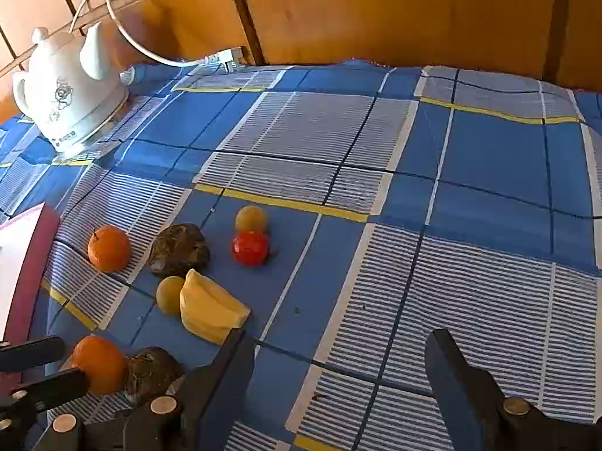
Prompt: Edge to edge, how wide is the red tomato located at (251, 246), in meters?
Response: 0.026

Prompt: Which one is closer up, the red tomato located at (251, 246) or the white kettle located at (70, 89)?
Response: red tomato

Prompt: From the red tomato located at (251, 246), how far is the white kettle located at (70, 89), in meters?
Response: 0.378

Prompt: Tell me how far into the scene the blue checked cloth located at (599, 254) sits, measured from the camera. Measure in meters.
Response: 0.209

